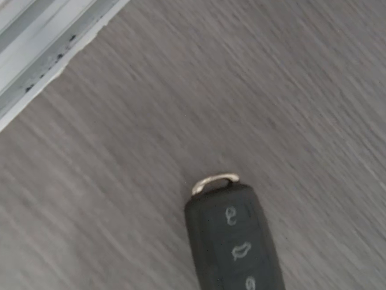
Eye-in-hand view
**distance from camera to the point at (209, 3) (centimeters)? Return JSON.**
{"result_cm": 16.7}

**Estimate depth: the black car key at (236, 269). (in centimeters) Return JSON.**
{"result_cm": 12.5}

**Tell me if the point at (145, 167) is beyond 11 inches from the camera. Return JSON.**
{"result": false}

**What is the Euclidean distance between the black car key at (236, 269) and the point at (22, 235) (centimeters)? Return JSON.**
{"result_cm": 9.6}

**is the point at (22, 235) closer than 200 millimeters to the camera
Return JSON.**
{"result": true}

